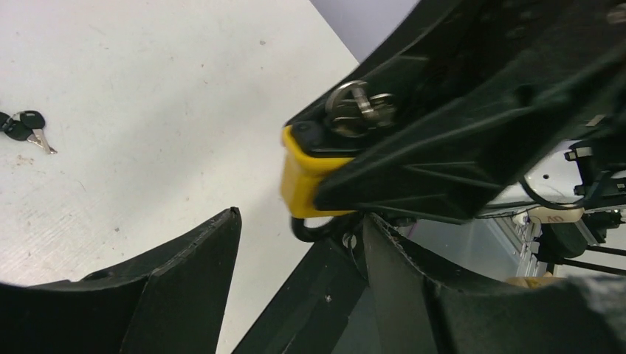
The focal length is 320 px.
- point (595, 222) distance to camera: 115.1 centimeters
- point (73, 211) camera depth: 37.9 centimeters
- point (88, 167) distance from viewpoint: 39.8 centimeters
- depth to point (210, 262): 10.8 centimeters
